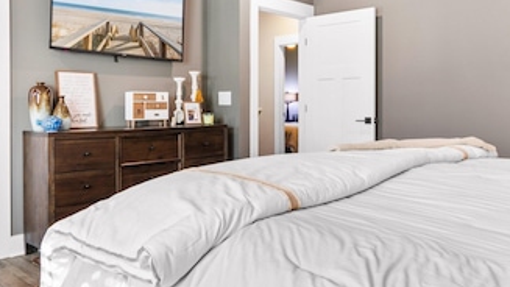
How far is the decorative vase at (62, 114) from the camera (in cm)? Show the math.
Opposite edges: (56, 97), (67, 130)
Actual size ≈ 25.1 cm
Size in the image = √((67 - 56)² + (130 - 97)²) = 35 px
Focal length ≈ 460 px
Depth = focal length · actual size / size in the image = 460 · 25.1 / 35 = 329.9 cm
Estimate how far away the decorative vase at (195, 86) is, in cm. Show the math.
Opposite edges: (194, 70), (196, 103)
Actual size ≈ 30.3 cm
Size in the image = √((196 - 194)² + (103 - 70)²) = 33 px
Depth = focal length · actual size / size in the image = 460 · 30.3 / 33 = 422.4 cm
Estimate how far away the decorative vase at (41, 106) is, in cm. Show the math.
Opposite edges: (40, 82), (40, 131)
Actual size ≈ 34.9 cm
Size in the image = 131 - 82 = 49 px
Depth = focal length · actual size / size in the image = 460 · 34.9 / 49 = 327.6 cm
